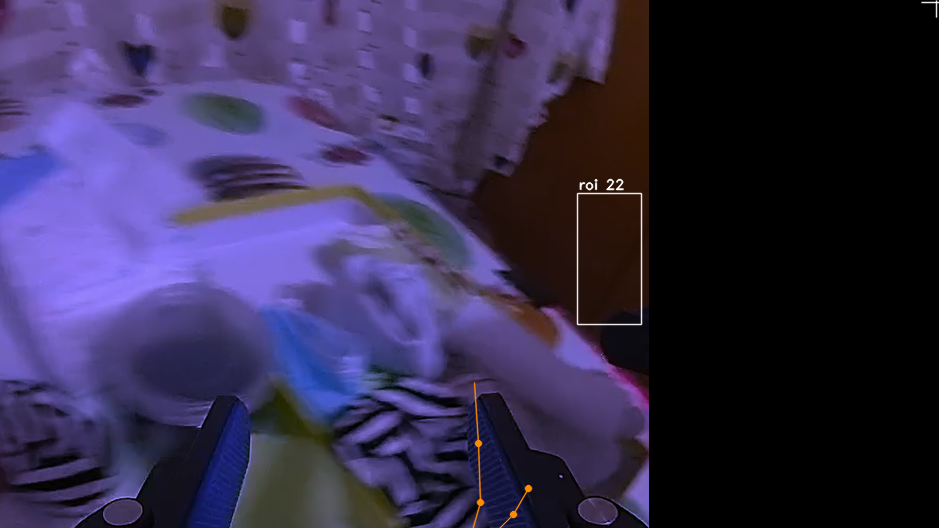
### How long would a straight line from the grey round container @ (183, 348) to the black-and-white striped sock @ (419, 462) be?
10.4cm

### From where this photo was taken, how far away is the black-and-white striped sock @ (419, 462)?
20.1cm

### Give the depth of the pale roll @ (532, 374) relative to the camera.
23.7cm

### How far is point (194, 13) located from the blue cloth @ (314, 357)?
55.0cm

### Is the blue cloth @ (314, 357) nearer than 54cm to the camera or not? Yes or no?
Yes

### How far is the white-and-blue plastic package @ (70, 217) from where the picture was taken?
23.5cm

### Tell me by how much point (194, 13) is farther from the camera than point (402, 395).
40.1cm

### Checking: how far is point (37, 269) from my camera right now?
21.5cm

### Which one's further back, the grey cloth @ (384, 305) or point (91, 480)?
The grey cloth @ (384, 305)

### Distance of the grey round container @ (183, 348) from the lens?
20.7cm

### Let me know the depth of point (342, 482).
21.5cm

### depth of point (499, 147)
102.0cm

